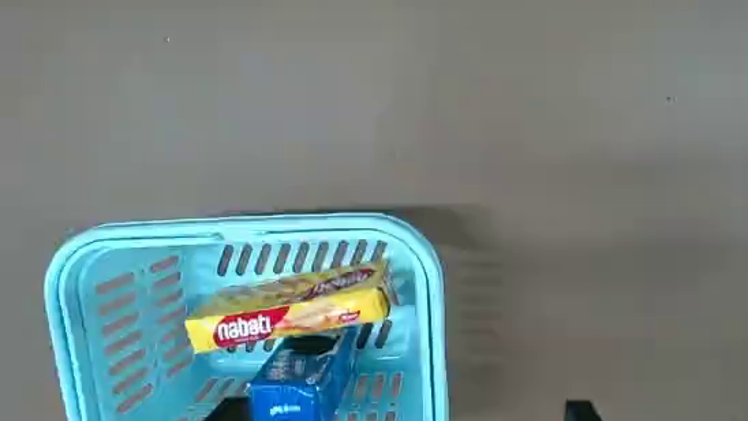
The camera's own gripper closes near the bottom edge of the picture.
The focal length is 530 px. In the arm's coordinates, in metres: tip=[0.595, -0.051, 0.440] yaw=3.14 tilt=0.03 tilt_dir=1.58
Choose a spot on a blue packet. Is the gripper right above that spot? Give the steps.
Blue packet: at (295, 391)
Spot straight below the gripper: (438, 219)
Error right in the image ≈ -0.117 m
Error up in the image ≈ -0.122 m
Image right, in the arm's axes = (cos(yaw), sin(yaw)) = (cos(3.14), sin(3.14)) = (-1.000, 0.002)
Image up, in the arm's axes = (-sin(yaw), cos(yaw)) = (-0.002, -1.000)
Move = error right × image right + error up × image up = -0.117 × (-1.000, 0.002) + (-0.122) × (-0.002, -1.000) = (0.117, 0.122) m
New position = tip + move = (0.595, -0.051) + (0.117, 0.122) = (0.712, 0.071) m
Distance to move = √(0.117² + 0.122²) = 0.169 m
Lined up (within 0.02 m)? 0.169 ≥ 0.02, so no
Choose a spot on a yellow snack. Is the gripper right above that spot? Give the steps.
Yellow snack: at (302, 304)
Spot straight below the gripper: (438, 219)
Error right in the image ≈ -0.130 m
Error up in the image ≈ -0.070 m
Image right, in the arm's axes = (cos(yaw), sin(yaw)) = (cos(3.14), sin(3.14)) = (-1.000, 0.002)
Image up, in the arm's axes = (-sin(yaw), cos(yaw)) = (-0.002, -1.000)
Move = error right × image right + error up × image up = -0.130 × (-1.000, 0.002) + (-0.070) × (-0.002, -1.000) = (0.130, 0.070) m
New position = tip + move = (0.595, -0.051) + (0.130, 0.070) = (0.725, 0.019) m
Distance to move = √(0.130² + 0.070²) = 0.148 m
Lined up (within 0.02 m)? 0.148 ≥ 0.02, so no
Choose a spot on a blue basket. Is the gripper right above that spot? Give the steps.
Blue basket: at (126, 282)
Spot straight below the gripper: (438, 219)
Error right in the image ≈ -0.293 m
Error up in the image ≈ -0.044 m
Image right, in the arm's axes = (cos(yaw), sin(yaw)) = (cos(3.14), sin(3.14)) = (-1.000, 0.002)
Image up, in the arm's axes = (-sin(yaw), cos(yaw)) = (-0.002, -1.000)
Move = error right × image right + error up × image up = -0.293 × (-1.000, 0.002) + (-0.044) × (-0.002, -1.000) = (0.293, 0.043) m
New position = tip + move = (0.595, -0.051) + (0.293, 0.043) = (0.888, -0.008) m
Distance to move = √(0.293² + 0.043²) = 0.296 m
Lined up (within 0.02 m)? 0.296 ≥ 0.02, so no
